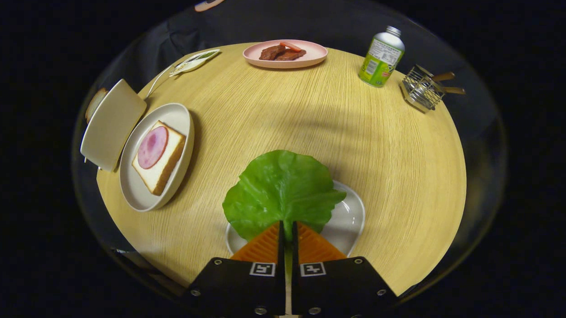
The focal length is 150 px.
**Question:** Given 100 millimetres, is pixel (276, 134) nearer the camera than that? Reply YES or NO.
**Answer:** NO

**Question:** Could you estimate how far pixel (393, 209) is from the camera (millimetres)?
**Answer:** Approximately 144 millimetres

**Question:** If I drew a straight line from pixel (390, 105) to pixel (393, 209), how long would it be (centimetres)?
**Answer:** Approximately 21.1 centimetres

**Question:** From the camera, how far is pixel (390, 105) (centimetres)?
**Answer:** Approximately 21.0 centimetres

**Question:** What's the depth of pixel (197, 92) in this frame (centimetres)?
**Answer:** Approximately 25.3 centimetres

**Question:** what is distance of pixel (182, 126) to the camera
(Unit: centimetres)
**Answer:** Approximately 20.3 centimetres

